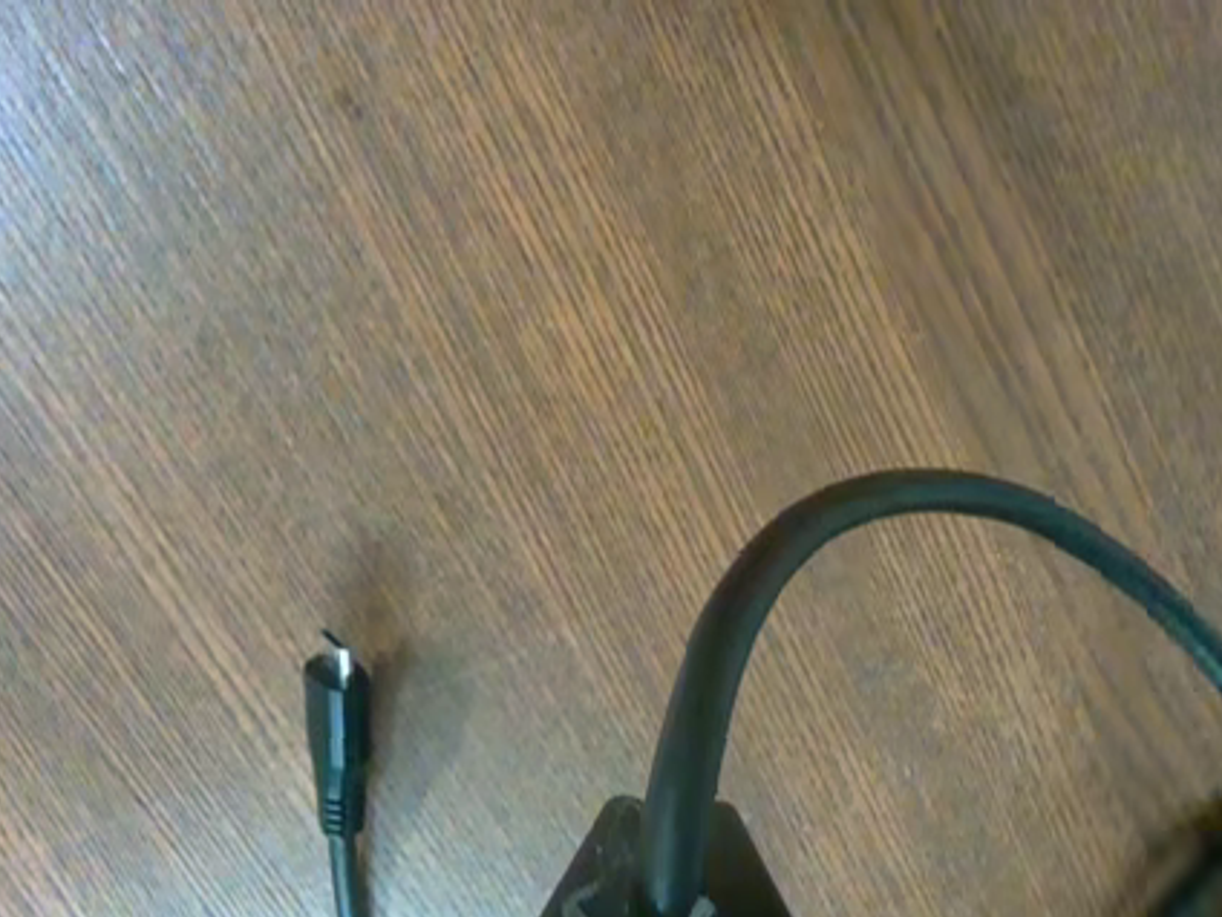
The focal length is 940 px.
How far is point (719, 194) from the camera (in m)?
0.198
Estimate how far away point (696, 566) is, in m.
0.209
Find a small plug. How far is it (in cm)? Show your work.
Location: (335, 681)
Opposite edges: (337, 638), (337, 834)
Size in pixels = 834 - 638 = 196 px
Real size: about 4.4 cm
Depth = focal length * real size / size in pixels = 940 * 4.4 / 196 = 21.1 cm
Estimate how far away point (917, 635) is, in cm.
21.8
